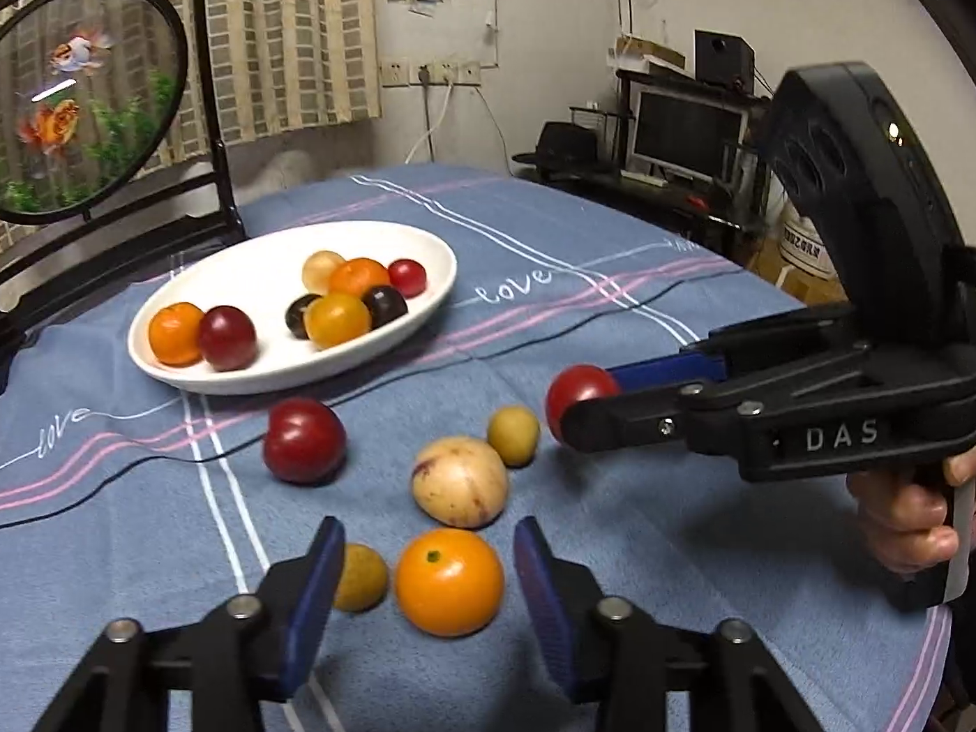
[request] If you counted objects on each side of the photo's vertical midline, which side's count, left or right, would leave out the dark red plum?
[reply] right
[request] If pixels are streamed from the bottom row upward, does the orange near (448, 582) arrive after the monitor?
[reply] no
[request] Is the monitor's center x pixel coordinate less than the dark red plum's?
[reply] no
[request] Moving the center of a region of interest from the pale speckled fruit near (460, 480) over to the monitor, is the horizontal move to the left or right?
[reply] right
